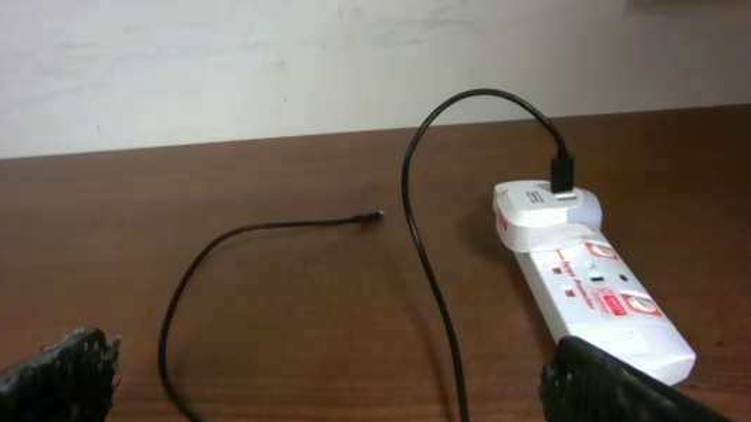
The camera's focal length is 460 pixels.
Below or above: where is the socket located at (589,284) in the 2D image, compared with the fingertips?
above
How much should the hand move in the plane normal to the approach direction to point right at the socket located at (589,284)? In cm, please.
16.8 to the right; 11.4 down
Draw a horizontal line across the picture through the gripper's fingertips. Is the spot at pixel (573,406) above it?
no
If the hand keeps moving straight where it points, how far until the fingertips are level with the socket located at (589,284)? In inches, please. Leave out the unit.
7.0
